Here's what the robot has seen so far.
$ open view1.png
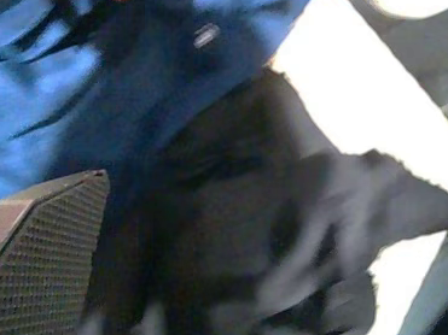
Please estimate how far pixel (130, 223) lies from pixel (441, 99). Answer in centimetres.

It's about 19.3 cm.

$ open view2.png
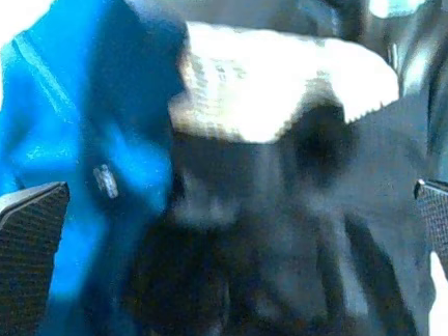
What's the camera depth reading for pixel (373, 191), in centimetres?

The camera is 21.2 cm from pixel (373, 191).

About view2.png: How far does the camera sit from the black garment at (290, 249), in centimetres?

Maybe 20.8 cm.

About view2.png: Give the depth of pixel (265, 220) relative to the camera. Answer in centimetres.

It's roughly 21.4 cm from the lens.

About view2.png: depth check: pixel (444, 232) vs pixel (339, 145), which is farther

It's pixel (339, 145).

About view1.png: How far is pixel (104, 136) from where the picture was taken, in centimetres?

Roughly 26.0 cm.

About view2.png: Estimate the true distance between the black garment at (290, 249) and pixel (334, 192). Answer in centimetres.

They're about 3.8 cm apart.

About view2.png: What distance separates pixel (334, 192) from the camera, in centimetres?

It's roughly 21.7 cm from the lens.

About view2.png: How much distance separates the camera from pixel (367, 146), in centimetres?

About 21.7 cm.

